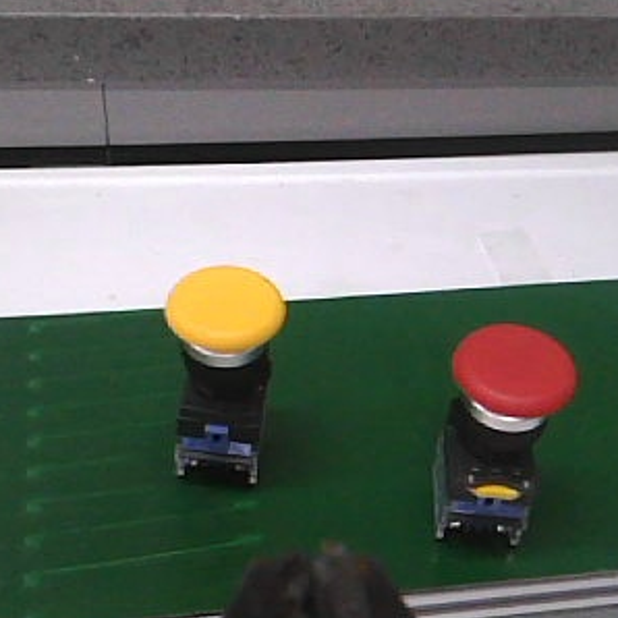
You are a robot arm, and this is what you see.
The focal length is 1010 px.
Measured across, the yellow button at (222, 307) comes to 4 cm.
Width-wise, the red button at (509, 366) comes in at 4 cm.
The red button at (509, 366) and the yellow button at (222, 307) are 9 cm apart.
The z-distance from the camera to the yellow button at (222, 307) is 32 cm.
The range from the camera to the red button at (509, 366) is 32 cm.
